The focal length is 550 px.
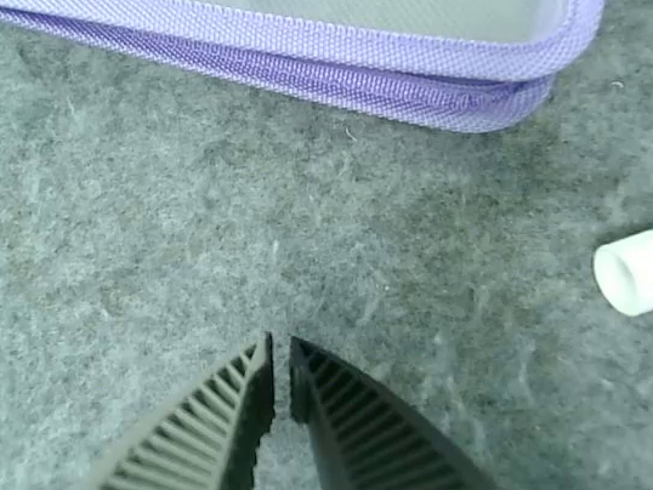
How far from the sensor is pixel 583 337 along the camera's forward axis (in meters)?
0.153

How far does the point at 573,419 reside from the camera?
0.147m

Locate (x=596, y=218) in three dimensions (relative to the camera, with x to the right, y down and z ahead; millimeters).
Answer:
(79, -8, 163)

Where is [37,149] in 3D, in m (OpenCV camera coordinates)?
(-0.096, -0.032, 0.182)

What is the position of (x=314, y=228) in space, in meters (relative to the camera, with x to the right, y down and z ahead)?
(-0.004, -0.005, 0.168)

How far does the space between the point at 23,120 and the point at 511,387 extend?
177 millimetres

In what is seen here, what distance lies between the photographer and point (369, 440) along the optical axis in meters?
0.095

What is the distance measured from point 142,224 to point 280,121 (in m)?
0.055

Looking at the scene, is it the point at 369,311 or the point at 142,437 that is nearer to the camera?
the point at 142,437

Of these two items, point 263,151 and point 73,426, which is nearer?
point 73,426

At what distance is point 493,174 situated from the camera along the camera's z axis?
169 mm

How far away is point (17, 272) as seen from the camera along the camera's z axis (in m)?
0.170

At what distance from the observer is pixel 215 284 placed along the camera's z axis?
0.541ft

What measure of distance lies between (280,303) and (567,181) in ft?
0.306

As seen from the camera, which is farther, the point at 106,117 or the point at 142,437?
the point at 106,117

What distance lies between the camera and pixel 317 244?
0.166m

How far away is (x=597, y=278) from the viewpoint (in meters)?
0.154

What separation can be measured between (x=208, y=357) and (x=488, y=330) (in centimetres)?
8.1

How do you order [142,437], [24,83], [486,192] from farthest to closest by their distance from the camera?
[24,83] → [486,192] → [142,437]

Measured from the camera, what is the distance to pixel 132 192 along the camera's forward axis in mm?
175

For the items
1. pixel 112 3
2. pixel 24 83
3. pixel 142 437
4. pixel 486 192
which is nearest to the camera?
pixel 142 437

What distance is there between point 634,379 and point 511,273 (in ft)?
0.137

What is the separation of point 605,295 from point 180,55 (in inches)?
5.57
